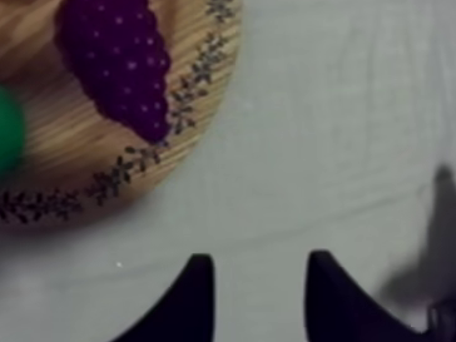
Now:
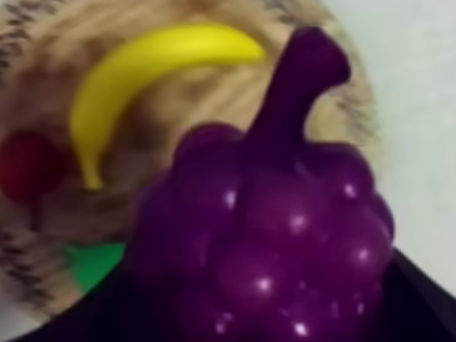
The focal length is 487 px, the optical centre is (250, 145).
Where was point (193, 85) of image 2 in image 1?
out of view
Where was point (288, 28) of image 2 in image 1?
out of view
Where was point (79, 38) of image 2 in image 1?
out of view
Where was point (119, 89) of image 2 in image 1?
out of view
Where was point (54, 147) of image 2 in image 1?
out of view
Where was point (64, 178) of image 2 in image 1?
out of view
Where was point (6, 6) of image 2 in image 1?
out of view
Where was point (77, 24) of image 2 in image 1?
out of view
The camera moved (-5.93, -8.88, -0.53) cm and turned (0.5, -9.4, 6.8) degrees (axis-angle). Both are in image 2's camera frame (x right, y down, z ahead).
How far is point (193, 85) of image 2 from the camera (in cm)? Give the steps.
In image 1: out of view, so can't triangulate
Depth ≈ 35.7 cm
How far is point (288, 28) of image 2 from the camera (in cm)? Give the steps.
In image 1: out of view, so can't triangulate
Depth ≈ 37.0 cm
